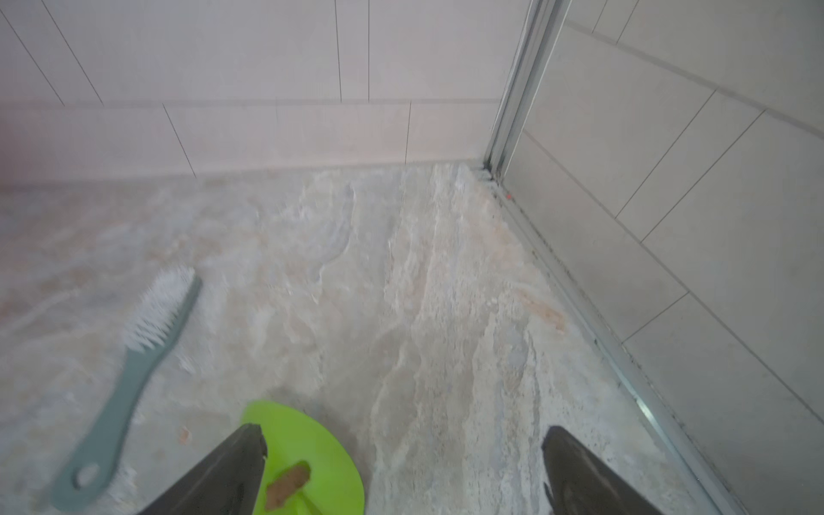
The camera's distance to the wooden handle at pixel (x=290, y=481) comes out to 18.3cm.
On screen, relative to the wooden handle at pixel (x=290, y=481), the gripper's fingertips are higher.
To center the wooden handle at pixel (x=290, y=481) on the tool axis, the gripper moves 7.0cm left and 10.4cm down.
